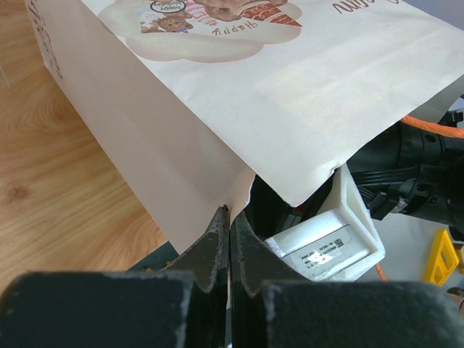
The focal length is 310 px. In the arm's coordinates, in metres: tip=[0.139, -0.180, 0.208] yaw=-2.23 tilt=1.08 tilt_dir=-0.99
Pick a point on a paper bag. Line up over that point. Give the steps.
Paper bag: pixel (224, 90)
Going straight down, the gripper lands at: (125, 208)
Error right in the picture ≈ -0.016 m (measured in the arm's xy plane; from this camera angle, the point appears right of the landing spot)
Error up in the picture ≈ 0.051 m
Picture right, in the arm's axes = (cos(yaw), sin(yaw)) = (cos(-2.23), sin(-2.23)) = (-0.612, -0.790)
Picture up, in the arm's axes = (-sin(yaw), cos(yaw)) = (0.790, -0.612)
Move = error right × picture right + error up × picture up = -0.016 × (-0.612, -0.790) + 0.051 × (0.790, -0.612) = (0.050, -0.019) m
Target = tip + move = (0.139, -0.180) + (0.050, -0.019) = (0.189, -0.199) m
Distance to move = √(0.050² + (-0.019)²) = 0.053 m
Already lined up (within 0.02 m)? 0.053 ≥ 0.02, so no
